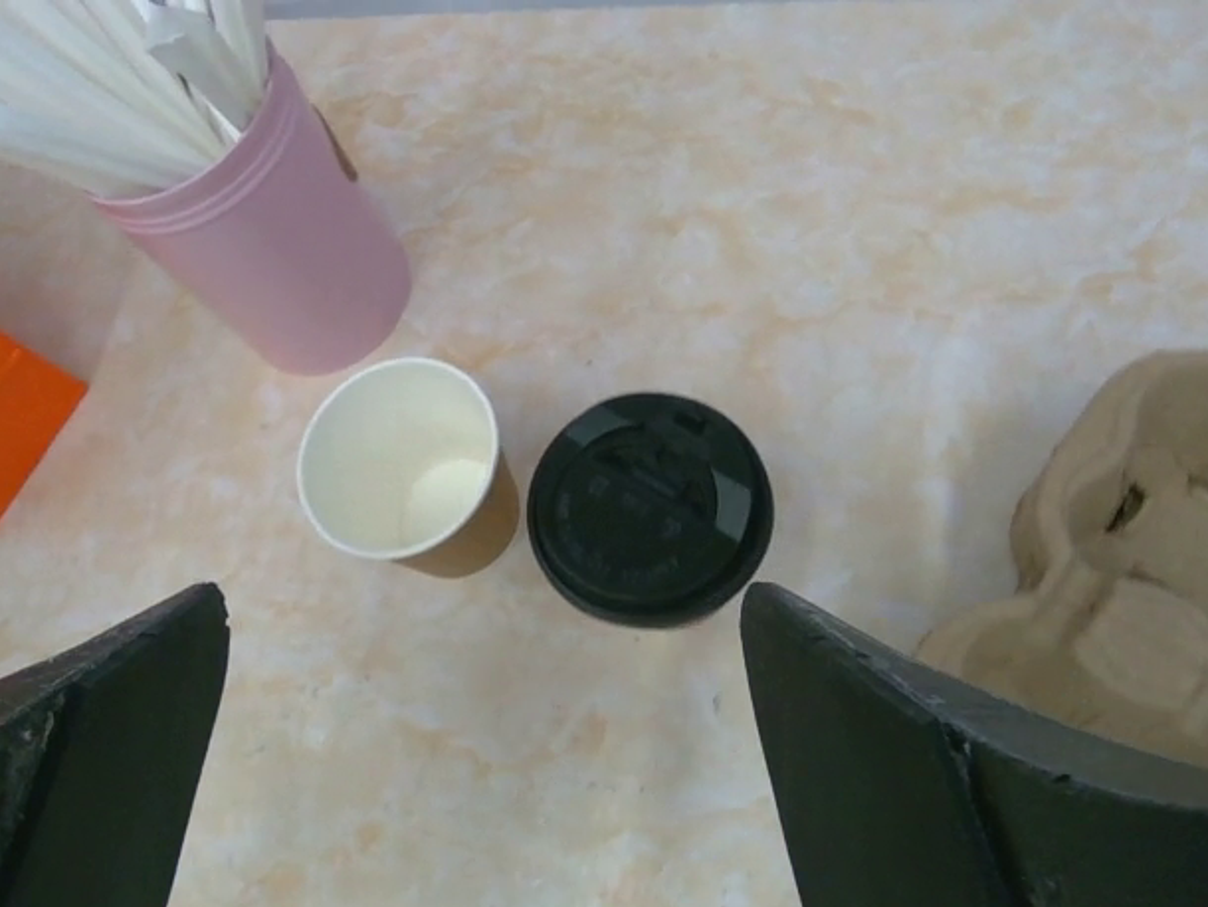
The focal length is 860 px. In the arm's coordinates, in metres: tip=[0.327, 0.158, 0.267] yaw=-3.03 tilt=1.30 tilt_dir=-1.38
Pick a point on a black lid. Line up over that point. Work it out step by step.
Black lid: pixel (650, 505)
Going straight down, the gripper lands at: (656, 757)
Error right in the picture ≈ 0.015 m
Error up in the picture ≈ 0.076 m
Picture right, in the arm's axes = (cos(yaw), sin(yaw)) = (cos(-3.03), sin(-3.03)) = (-0.994, -0.111)
Picture up, in the arm's axes = (-sin(yaw), cos(yaw)) = (0.111, -0.994)
Move = error right × picture right + error up × picture up = 0.015 × (-0.994, -0.111) + 0.076 × (0.111, -0.994) = (-0.006, -0.077) m
Goal = tip + move = (0.327, 0.158) + (-0.006, -0.077) = (0.321, 0.081) m
Distance to move = √((-0.006)² + (-0.077)²) = 0.077 m
Lined up before moving (within 0.02 m)? 0.077 ≥ 0.02, so no
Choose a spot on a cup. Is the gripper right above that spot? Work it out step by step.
Cup: pixel (404, 480)
Going straight down, the gripper lands at: (656, 757)
Error right in the picture ≈ -0.115 m
Error up in the picture ≈ 0.136 m
Picture right, in the arm's axes = (cos(yaw), sin(yaw)) = (cos(-3.03), sin(-3.03)) = (-0.994, -0.111)
Picture up, in the arm's axes = (-sin(yaw), cos(yaw)) = (0.111, -0.994)
Move = error right × picture right + error up × picture up = -0.115 × (-0.994, -0.111) + 0.136 × (0.111, -0.994) = (0.129, -0.122) m
Goal = tip + move = (0.327, 0.158) + (0.129, -0.122) = (0.456, 0.036) m
Distance to move = √(0.129² + (-0.122)²) = 0.178 m
Lined up (within 0.02 m)? 0.178 ≥ 0.02, so no
